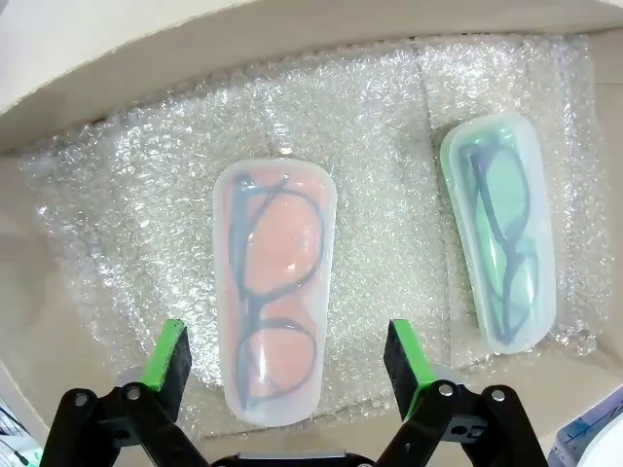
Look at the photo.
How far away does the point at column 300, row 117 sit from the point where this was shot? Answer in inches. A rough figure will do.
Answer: ~7 inches
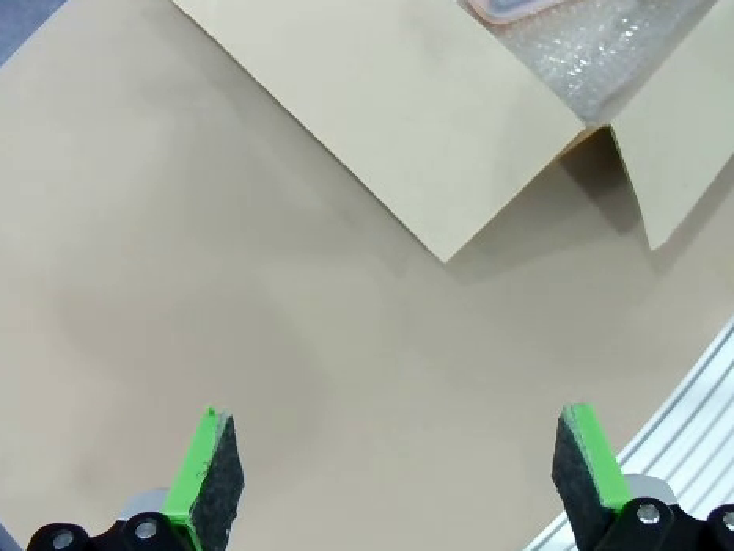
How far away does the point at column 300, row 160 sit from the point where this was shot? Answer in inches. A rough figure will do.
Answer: ~16 inches
